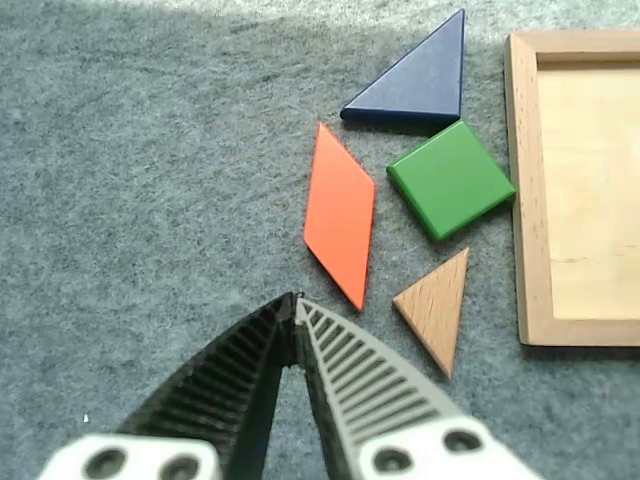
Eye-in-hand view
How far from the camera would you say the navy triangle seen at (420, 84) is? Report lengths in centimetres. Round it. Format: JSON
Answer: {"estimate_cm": 18}
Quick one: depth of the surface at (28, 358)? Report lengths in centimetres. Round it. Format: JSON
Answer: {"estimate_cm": 18}
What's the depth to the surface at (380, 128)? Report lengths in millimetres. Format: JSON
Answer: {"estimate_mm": 186}
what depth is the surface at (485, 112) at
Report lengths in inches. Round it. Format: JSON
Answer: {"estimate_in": 7}
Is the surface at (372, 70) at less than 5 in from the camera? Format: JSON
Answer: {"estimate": false}
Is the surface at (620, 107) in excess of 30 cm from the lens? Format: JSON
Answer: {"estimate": false}
